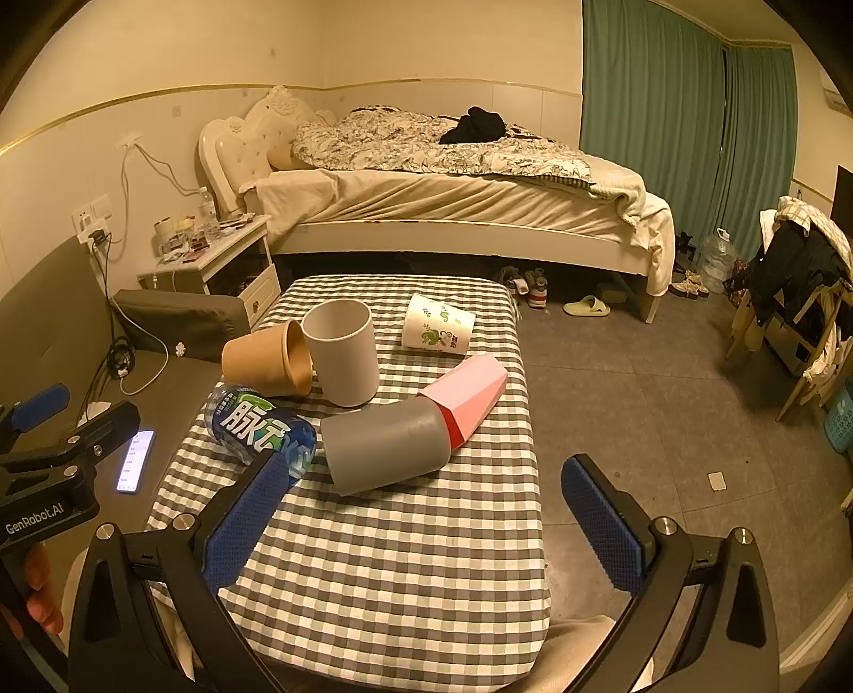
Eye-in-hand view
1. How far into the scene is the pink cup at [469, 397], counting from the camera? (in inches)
11.6
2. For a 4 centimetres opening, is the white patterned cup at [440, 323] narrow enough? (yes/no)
no
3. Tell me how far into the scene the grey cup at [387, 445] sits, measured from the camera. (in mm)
254
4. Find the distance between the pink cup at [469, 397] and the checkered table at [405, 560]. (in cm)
15.4
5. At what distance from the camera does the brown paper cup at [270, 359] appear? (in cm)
31.6
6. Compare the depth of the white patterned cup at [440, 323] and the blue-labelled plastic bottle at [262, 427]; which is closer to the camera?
blue-labelled plastic bottle
